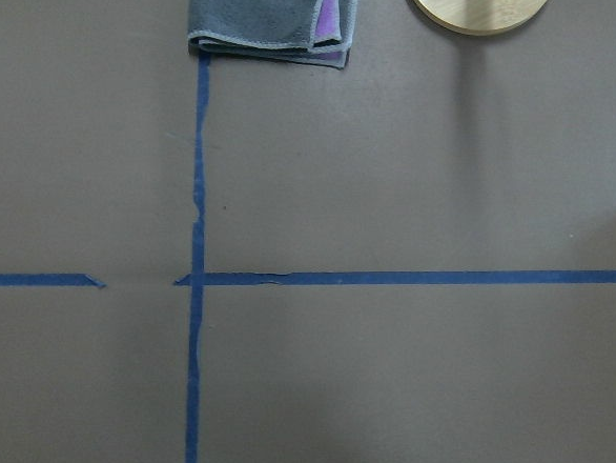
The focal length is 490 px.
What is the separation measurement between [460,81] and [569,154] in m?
0.105

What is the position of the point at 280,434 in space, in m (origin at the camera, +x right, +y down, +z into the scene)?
(-0.021, 0.156, 0.376)

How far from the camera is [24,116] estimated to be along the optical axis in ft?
1.329

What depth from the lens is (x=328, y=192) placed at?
1.288 feet

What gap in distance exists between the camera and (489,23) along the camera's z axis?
0.389 m

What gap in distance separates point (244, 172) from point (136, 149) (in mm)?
91

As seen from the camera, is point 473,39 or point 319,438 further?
point 473,39

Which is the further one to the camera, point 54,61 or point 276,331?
point 54,61

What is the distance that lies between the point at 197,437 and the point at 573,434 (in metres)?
0.289

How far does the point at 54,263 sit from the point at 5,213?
5.9 centimetres

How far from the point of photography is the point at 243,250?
0.390 metres

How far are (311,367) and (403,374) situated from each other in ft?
0.234

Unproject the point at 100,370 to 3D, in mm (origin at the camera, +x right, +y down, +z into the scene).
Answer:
(-163, 110, 384)

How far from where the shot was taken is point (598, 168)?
1.276 ft

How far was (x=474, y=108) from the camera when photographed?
1.300 feet

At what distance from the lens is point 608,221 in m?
0.385

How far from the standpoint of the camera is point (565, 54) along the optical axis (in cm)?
39.9

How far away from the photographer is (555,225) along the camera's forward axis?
1.265 feet

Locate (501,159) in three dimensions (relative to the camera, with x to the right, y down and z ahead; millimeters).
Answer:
(157, -58, 392)

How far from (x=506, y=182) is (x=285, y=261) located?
7.42 inches
